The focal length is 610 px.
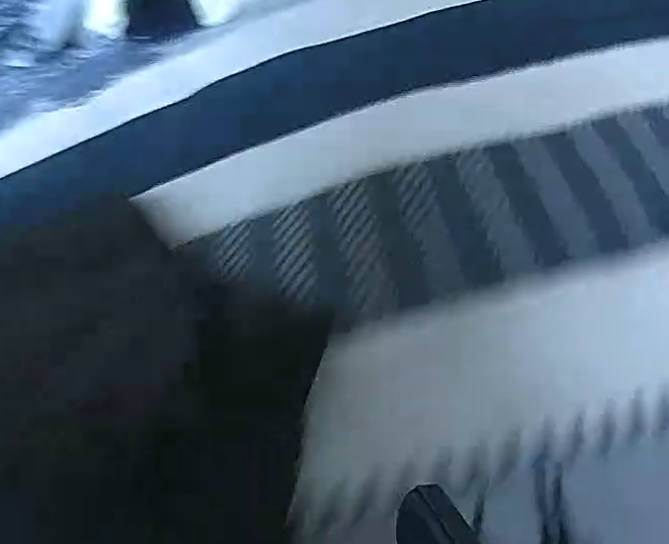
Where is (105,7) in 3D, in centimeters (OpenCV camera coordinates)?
(-21.8, -27.6, 54.9)

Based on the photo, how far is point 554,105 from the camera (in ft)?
1.124

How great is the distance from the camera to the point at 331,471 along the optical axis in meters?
0.233

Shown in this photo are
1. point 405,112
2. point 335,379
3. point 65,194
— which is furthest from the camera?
point 65,194

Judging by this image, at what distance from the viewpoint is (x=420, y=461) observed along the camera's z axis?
22.7 cm

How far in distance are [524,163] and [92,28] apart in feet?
1.548

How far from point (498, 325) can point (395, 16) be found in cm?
29.1

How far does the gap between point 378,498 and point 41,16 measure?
58.8 centimetres

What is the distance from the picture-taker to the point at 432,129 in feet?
1.156

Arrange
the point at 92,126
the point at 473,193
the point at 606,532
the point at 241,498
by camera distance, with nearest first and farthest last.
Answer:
the point at 606,532
the point at 241,498
the point at 473,193
the point at 92,126

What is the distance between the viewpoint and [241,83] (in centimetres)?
43.8

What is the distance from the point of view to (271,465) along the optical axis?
0.760 feet

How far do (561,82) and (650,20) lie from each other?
0.118m

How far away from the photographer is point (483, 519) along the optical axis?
0.676 feet

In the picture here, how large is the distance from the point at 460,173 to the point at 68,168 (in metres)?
0.298

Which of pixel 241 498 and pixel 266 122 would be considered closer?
pixel 241 498

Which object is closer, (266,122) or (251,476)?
(251,476)

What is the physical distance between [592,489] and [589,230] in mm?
126

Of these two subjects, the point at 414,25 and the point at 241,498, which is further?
the point at 414,25

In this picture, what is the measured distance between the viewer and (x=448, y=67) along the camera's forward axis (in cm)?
38.8

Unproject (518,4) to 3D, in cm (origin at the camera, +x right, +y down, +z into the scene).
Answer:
(15.0, -20.3, 42.3)

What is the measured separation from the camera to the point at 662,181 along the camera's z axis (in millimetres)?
288

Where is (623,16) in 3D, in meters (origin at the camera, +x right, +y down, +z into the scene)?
(0.224, -0.187, 0.388)
